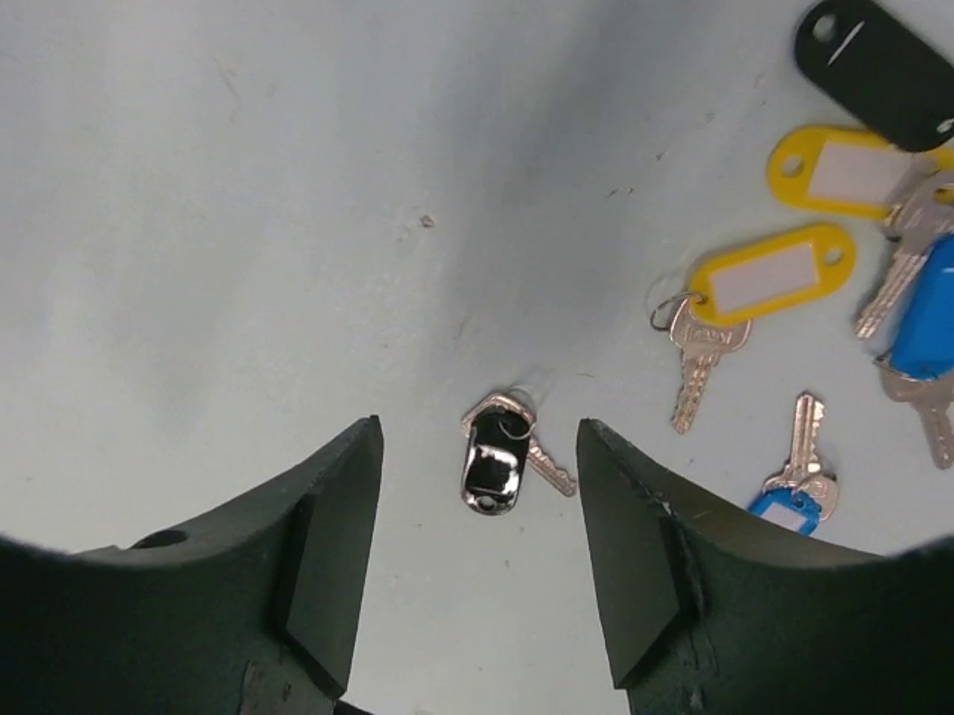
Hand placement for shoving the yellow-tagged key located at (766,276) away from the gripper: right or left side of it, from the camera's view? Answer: Left
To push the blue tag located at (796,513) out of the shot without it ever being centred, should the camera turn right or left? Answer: Left
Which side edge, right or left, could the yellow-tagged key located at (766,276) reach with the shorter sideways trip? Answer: Right
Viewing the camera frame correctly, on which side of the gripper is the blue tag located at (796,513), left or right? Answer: Right
